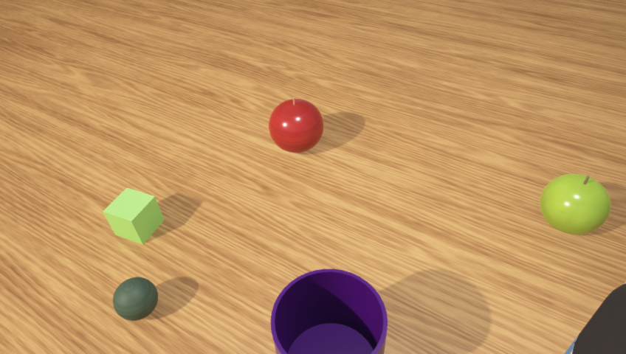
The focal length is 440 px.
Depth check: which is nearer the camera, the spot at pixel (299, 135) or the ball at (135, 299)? The ball at (135, 299) is the nearer one.
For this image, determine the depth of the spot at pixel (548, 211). Around 45.8 cm.
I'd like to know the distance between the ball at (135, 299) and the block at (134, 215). Straight line: 10.3 cm.
